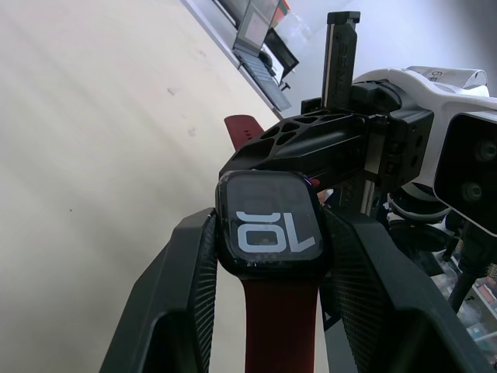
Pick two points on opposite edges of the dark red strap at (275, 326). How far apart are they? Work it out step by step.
Actual span ≈ 1.9 cm
Edges: (246, 326), (314, 326)
Span in pixels = 314 − 246 = 68 px
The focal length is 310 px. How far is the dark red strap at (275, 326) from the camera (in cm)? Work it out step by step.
Distance = focal length × actual span / span in pixels = 310 × 1.9 / 68 = 8.7 cm
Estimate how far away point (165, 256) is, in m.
0.07
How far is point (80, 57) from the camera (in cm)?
22.7
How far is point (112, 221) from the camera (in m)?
0.17
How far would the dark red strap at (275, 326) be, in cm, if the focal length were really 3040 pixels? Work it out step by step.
Distance = focal length × actual span / span in pixels = 3040 × 1.9 / 68 = 84.9 cm
